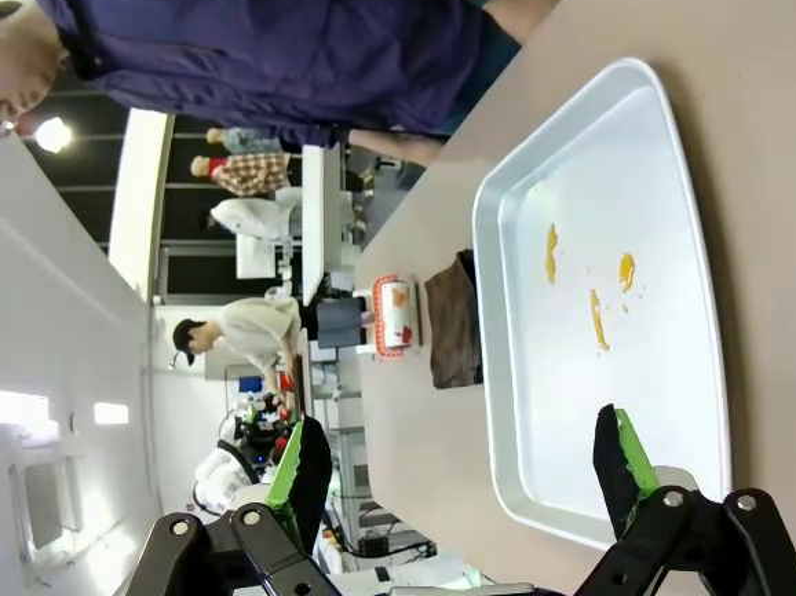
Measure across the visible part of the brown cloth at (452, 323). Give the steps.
Real size ≈ 15.4 cm
Endpoints: (448, 269), (458, 386)
Size in pixels = √((458 - 448)² + (386 - 269)²) = 117 px
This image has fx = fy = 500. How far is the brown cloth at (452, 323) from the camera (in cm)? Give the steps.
Distance = focal length · real size / size in pixels = 500 · 15.4 / 117 = 65.8 cm
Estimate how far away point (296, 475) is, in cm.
11.1
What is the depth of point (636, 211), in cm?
35.5
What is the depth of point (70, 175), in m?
4.640
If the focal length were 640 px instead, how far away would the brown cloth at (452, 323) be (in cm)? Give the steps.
Distance = focal length · real size / size in pixels = 640 · 15.4 / 117 = 84.2 cm
